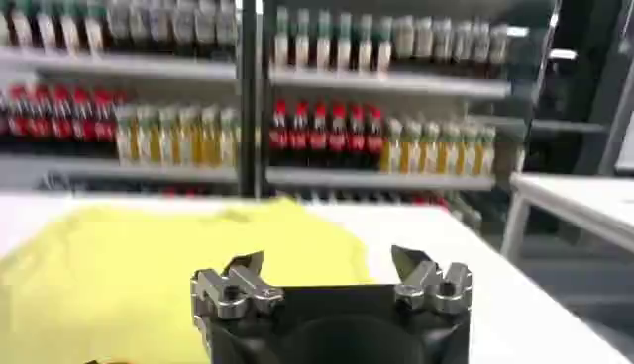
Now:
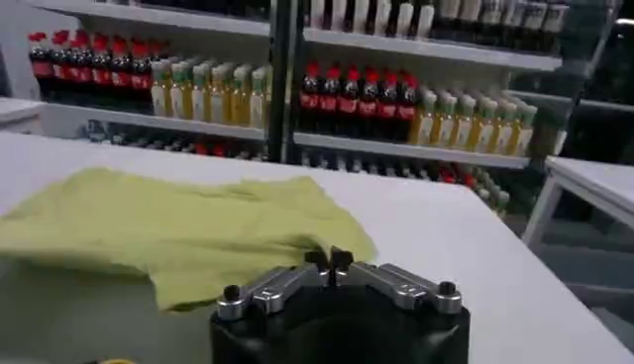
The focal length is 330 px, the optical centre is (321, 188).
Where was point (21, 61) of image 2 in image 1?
out of view
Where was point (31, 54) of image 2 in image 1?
out of view
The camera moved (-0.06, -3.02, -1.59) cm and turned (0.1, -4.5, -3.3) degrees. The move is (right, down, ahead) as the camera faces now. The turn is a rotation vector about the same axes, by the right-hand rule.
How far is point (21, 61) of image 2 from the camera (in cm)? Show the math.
Match in image 1: out of view, so can't triangulate
Depth by eye ≈ 173.3 cm
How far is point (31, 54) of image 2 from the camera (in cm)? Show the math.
Match in image 1: out of view, so can't triangulate
Depth by eye ≈ 115.1 cm
